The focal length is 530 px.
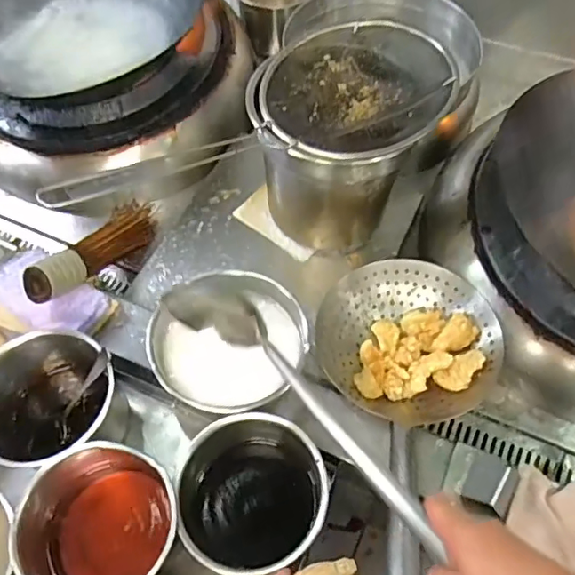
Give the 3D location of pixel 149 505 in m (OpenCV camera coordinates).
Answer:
(-0.159, 0.252, 0.602)

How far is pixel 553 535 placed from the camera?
54.8 cm

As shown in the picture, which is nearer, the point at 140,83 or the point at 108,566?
the point at 108,566

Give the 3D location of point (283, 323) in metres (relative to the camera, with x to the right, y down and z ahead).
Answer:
(-0.005, 0.045, 0.647)

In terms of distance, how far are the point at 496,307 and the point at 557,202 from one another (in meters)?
0.16

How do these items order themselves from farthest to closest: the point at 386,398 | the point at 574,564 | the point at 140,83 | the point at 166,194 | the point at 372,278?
1. the point at 166,194
2. the point at 140,83
3. the point at 372,278
4. the point at 386,398
5. the point at 574,564

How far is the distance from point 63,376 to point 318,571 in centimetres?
41.6

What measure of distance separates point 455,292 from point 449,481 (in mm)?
249

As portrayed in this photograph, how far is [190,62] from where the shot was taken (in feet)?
2.89

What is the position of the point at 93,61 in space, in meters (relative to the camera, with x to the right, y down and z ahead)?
(-0.330, -0.384, 0.915)

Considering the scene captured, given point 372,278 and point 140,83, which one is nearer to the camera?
point 372,278

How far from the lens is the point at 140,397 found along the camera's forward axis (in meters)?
0.68

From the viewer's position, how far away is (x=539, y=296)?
665mm

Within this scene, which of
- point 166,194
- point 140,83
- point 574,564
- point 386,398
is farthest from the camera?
point 166,194

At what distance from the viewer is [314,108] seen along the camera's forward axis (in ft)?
2.28

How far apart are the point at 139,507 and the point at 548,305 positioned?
547 millimetres

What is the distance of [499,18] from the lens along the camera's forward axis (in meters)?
1.11

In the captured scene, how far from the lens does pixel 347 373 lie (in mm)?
695

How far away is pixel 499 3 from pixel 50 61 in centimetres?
87.1

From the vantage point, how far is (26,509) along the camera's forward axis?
51.8 cm

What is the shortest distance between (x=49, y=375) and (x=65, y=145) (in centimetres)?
39.6

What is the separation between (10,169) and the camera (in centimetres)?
90.3
